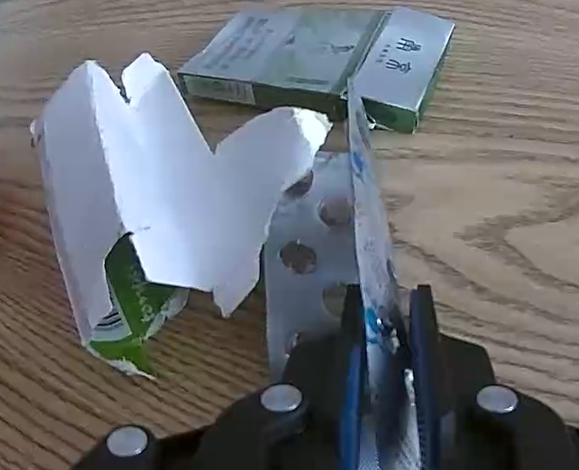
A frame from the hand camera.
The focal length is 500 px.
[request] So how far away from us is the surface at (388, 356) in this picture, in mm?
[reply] 112 mm
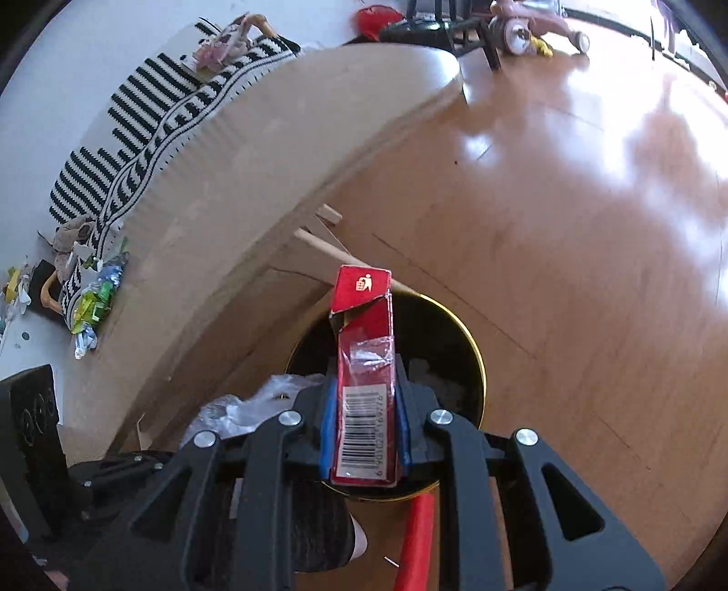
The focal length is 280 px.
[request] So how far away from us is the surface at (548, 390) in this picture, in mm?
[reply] 440 mm
